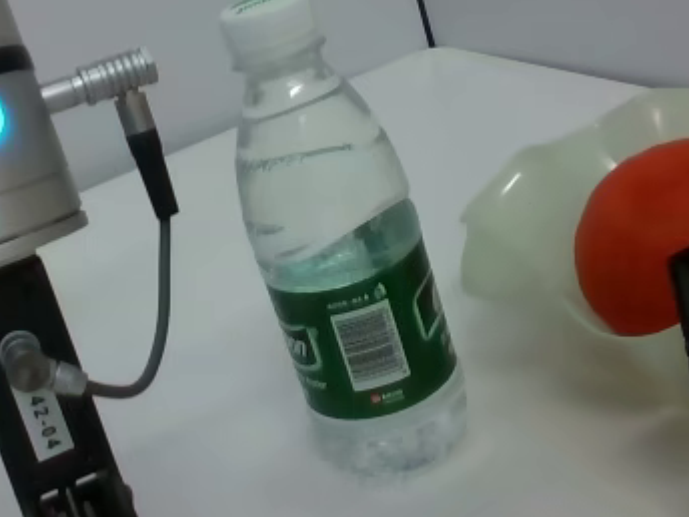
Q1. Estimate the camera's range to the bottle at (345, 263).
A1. approximately 16.1 inches

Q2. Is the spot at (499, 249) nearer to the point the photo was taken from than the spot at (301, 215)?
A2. no

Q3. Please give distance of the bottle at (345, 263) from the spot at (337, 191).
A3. approximately 1.0 inches

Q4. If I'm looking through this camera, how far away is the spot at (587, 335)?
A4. approximately 16.0 inches

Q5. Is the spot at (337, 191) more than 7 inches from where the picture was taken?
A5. yes

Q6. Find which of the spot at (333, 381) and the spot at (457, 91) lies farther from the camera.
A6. the spot at (457, 91)

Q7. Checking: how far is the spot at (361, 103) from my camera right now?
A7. approximately 16.4 inches

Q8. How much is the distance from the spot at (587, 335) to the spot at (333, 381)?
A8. approximately 3.5 inches

